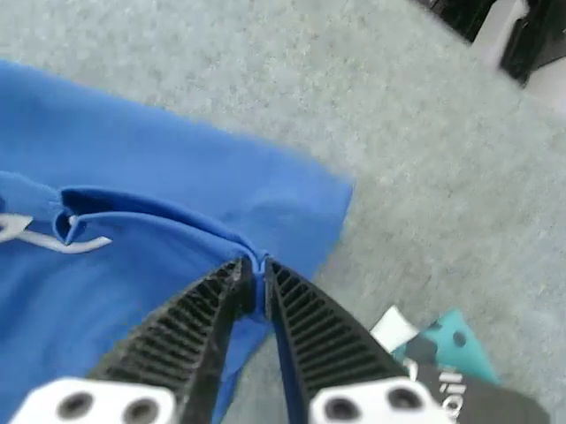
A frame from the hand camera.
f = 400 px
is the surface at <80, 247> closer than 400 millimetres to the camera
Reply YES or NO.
YES
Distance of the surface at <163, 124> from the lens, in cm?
Depth: 23.3 centimetres.
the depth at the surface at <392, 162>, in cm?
Estimated at 28.5 centimetres.
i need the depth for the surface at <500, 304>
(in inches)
It's 11.7 inches away.
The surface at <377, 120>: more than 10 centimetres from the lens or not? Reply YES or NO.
YES
